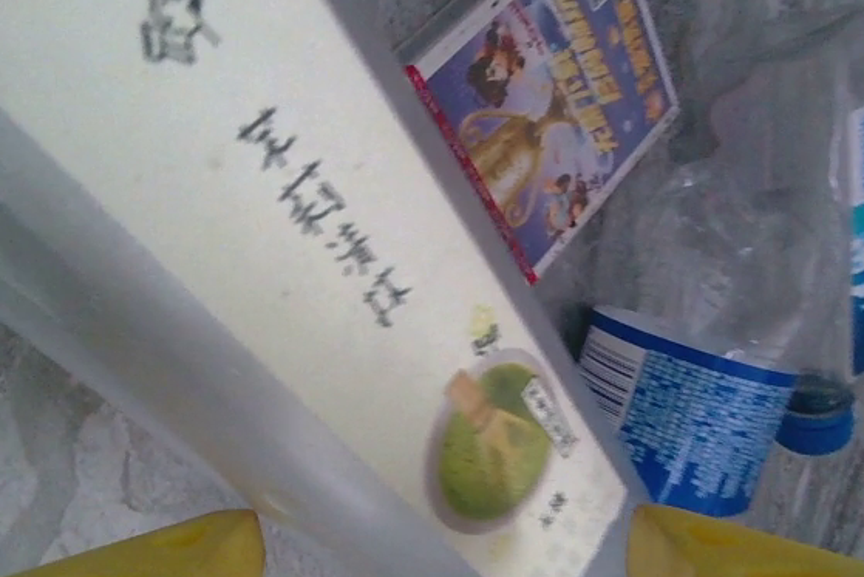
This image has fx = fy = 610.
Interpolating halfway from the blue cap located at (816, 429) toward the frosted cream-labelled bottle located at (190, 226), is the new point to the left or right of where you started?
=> left
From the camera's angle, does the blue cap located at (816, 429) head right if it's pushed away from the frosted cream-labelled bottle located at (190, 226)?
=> yes
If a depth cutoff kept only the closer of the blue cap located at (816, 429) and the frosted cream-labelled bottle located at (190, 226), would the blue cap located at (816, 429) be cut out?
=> yes
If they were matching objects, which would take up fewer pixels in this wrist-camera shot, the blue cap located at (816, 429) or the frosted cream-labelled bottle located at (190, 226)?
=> the blue cap
